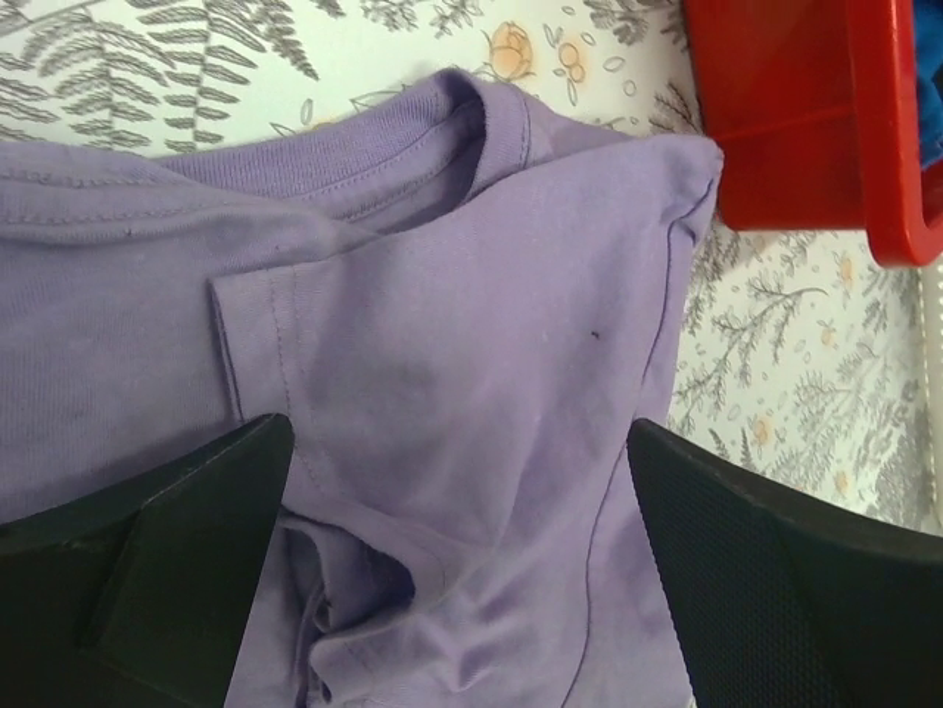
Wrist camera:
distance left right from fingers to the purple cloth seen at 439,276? 0.4 cm left
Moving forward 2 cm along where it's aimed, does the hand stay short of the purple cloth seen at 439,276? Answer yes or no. yes
